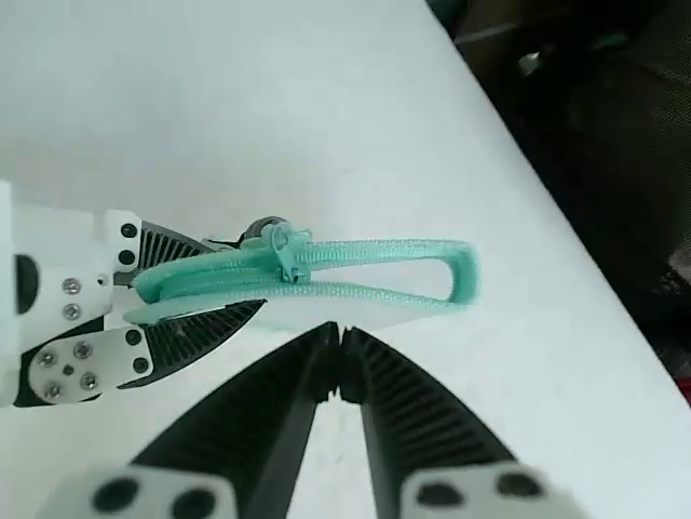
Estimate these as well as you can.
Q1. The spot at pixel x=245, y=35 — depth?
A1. About 38.9 centimeters

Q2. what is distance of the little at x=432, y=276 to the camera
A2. About 40.6 centimeters

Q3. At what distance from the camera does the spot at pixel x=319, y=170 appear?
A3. About 38.7 centimeters

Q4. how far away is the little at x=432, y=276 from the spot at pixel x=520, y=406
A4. About 13.0 centimeters

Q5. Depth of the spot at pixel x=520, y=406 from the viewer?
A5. About 40.6 centimeters

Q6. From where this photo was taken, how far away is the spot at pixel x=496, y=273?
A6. About 42.3 centimeters

